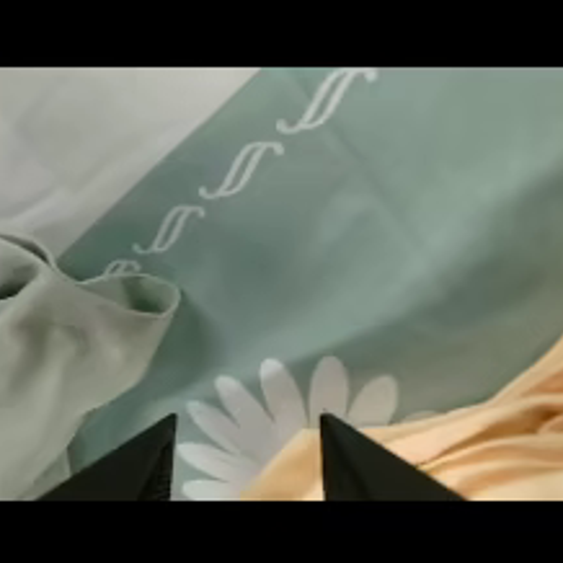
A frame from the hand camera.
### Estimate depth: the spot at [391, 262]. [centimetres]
20.6 cm

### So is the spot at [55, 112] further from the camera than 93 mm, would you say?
Yes

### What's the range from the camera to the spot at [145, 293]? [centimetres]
23.3 cm

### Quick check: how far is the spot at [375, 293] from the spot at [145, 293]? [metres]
0.090 m

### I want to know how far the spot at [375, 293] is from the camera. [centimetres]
21.1 cm

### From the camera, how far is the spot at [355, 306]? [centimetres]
21.4 cm

